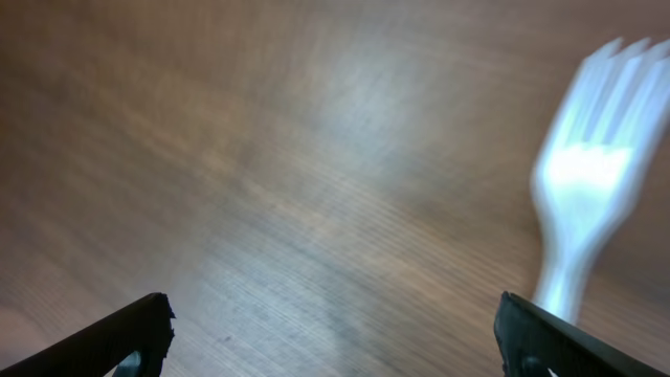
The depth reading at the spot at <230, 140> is 18.3 cm.
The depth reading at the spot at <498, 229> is 13.4 cm.
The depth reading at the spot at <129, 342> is 7.7 cm.
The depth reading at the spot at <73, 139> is 23.3 cm.
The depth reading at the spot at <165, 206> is 20.1 cm.
